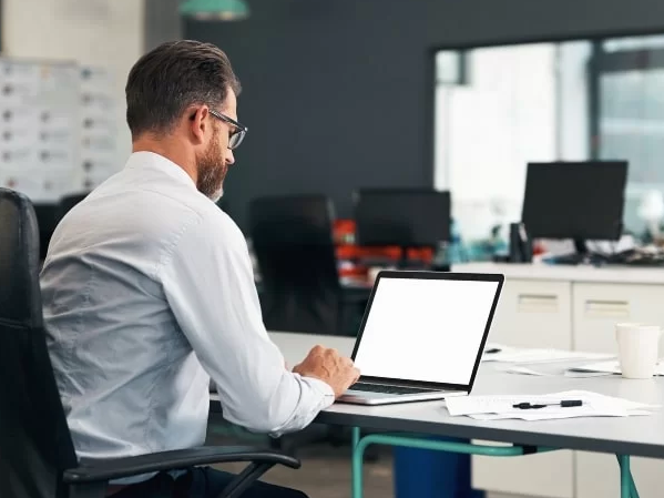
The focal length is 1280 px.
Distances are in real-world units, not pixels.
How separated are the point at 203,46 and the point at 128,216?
1.24ft

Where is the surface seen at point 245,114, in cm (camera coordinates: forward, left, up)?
(780, 53, 82)

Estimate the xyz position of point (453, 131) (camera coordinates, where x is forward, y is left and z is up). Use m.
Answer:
(7.12, -0.68, 0.66)

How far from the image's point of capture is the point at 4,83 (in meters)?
7.40

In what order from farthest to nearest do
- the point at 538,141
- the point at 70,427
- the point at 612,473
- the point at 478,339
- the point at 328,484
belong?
1. the point at 538,141
2. the point at 328,484
3. the point at 612,473
4. the point at 478,339
5. the point at 70,427

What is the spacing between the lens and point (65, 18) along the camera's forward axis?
7.67 m

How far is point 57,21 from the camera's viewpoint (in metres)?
7.64

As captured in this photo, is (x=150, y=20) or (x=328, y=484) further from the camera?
(x=150, y=20)

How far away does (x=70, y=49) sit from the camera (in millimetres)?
7700

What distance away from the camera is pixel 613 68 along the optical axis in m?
6.65

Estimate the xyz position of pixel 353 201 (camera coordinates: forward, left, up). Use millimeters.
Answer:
(7343, -121, 274)

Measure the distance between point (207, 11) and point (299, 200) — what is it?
1.68 meters

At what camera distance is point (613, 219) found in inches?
186

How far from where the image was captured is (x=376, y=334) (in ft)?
8.53

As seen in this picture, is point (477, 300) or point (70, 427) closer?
point (70, 427)

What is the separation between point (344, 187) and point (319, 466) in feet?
7.59

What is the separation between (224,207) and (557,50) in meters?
2.20

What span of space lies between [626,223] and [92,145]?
3.28 metres

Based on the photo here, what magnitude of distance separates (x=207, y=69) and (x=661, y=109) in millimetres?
4677

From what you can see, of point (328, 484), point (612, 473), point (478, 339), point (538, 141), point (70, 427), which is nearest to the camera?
point (70, 427)

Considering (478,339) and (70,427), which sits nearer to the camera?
(70,427)

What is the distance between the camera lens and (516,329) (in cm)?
455

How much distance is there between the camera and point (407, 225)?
6357 millimetres
